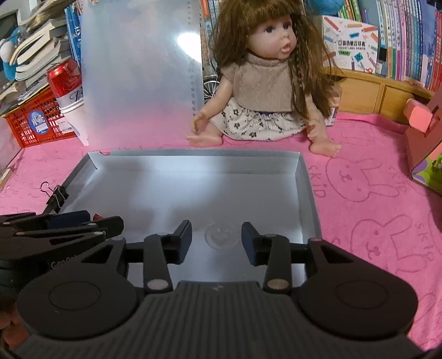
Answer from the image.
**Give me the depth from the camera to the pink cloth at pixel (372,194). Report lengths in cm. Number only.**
20.2

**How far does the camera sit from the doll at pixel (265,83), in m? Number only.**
0.258

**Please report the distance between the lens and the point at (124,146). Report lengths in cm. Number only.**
32.9

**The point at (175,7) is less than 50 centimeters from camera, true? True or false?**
True

